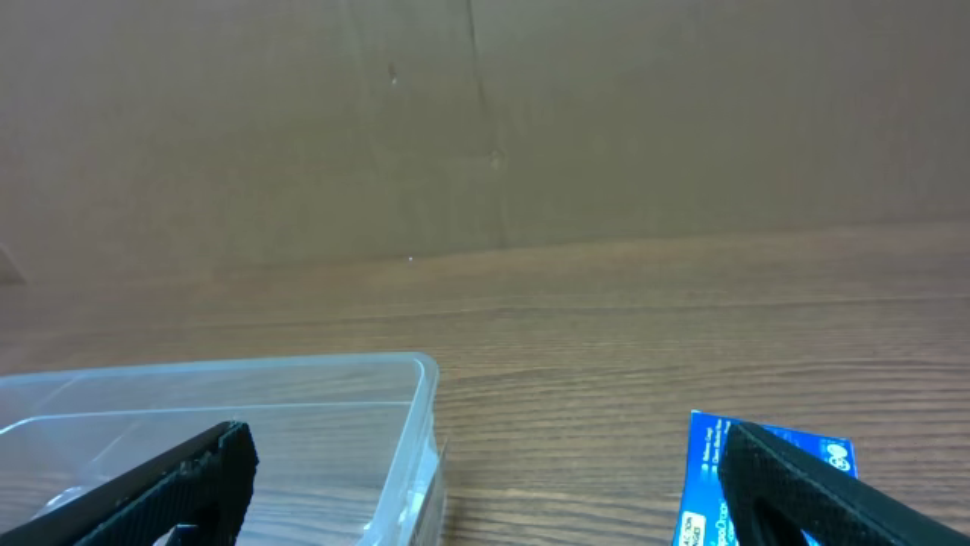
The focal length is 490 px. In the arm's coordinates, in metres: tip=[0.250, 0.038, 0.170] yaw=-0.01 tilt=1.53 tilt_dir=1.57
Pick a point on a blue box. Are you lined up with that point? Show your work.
Blue box: at (694, 520)
Going straight down, the gripper lands: below the picture
Gap right in the picture ≈ 0.082 m
Gap up in the picture ≈ 0.091 m
Picture right, in the arm's axes = (cos(yaw), sin(yaw)) = (cos(-0.01), sin(-0.01)) = (1.000, -0.010)
Picture up, in the arm's axes = (-sin(yaw), cos(yaw)) = (0.010, 1.000)
Move = gap right · picture right + gap up · picture up = 0.082 · (1.000, -0.010) + 0.091 · (0.010, 1.000) = (0.083, 0.090) m
Target = tip + move = (0.250, 0.038) + (0.083, 0.090) = (0.333, 0.128) m
Distance to move = √(0.083² + 0.090²) = 0.122 m
Lined up (within 0.02 m)? 0.122 ≥ 0.02, so no
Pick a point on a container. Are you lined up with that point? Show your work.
Container: at (335, 410)
Going straight down, the gripper lands: below the picture
Gap right in the picture ≈ -0.112 m
Gap up in the picture ≈ 0.165 m
Picture right, in the arm's axes = (cos(yaw), sin(yaw)) = (cos(-0.01), sin(-0.01)) = (1.000, -0.010)
Picture up, in the arm's axes = (-sin(yaw), cos(yaw)) = (0.010, 1.000)
Move = gap right · picture right + gap up · picture up = -0.112 · (1.000, -0.010) + 0.165 · (0.010, 1.000) = (-0.110, 0.166) m
Target = tip + move = (0.250, 0.038) + (-0.110, 0.166) = (0.140, 0.204) m
Distance to move = √((-0.110)² + 0.166²) = 0.199 m
Lined up (within 0.02 m)? 0.199 ≥ 0.02, so no
